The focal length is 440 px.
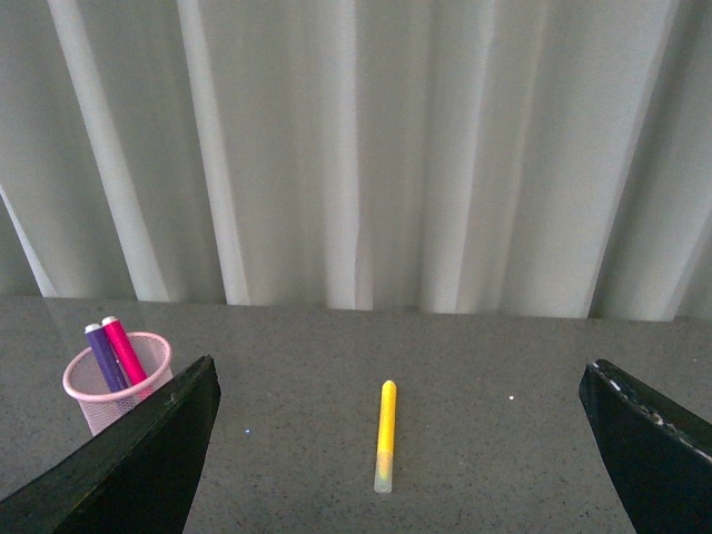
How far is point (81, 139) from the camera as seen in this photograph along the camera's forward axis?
2.020 ft

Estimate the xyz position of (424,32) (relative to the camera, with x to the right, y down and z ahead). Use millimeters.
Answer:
(79, -278, 511)

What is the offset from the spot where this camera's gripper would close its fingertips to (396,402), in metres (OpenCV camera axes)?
(0.037, 0.122, 0.391)

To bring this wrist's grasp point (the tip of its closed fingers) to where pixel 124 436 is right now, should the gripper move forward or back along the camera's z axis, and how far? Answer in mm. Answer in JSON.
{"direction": "back", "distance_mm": 28}

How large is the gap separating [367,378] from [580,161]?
0.37m

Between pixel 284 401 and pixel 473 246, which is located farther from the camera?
pixel 473 246

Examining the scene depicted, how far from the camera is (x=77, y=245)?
0.69 meters

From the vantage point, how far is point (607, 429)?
0.09 meters

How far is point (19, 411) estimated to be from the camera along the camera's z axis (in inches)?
19.19

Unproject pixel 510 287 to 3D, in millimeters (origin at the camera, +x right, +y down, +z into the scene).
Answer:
(234, 23, 674)

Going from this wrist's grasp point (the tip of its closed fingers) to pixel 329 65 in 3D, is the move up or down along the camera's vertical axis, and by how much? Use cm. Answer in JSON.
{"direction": "up", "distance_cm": 26.2}

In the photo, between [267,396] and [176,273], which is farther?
[176,273]

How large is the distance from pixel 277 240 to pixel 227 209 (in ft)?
0.30

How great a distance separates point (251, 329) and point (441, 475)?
0.33m

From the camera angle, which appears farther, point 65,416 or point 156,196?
point 156,196

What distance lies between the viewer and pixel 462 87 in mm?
511

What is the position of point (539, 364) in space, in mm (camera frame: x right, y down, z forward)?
(227, 114, 548)

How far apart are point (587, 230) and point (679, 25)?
237 millimetres

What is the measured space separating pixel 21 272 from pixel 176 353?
362mm

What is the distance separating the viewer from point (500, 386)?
512 mm

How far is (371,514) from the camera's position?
376 millimetres

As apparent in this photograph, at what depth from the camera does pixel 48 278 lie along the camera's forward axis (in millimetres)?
688

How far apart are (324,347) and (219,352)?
135mm

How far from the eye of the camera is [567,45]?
488 mm

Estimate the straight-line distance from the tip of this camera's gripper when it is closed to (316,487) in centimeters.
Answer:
34.7
